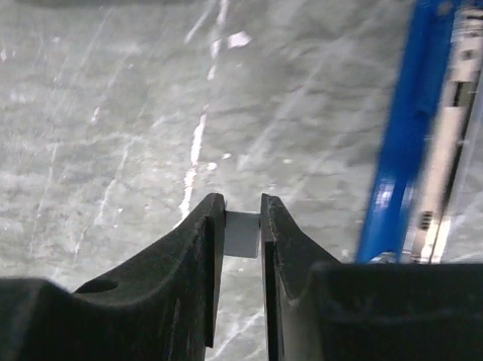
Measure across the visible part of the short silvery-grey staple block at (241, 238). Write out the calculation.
Physical size ~ 1.6 cm
Endpoints: (240, 257), (244, 213)
Size in the image = sqrt((244 - 240)**2 + (257 - 213)**2) = 44 px
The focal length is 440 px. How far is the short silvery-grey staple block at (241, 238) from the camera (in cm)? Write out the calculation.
Depth = focal length * physical size / size in the image = 440 * 1.6 / 44 = 16.0 cm
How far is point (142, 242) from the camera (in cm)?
22.5
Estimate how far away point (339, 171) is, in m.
0.212
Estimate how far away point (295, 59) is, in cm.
19.6
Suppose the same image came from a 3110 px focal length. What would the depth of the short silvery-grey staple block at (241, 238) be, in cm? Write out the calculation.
Depth = focal length * physical size / size in the image = 3110 * 1.6 / 44 = 113.1 cm
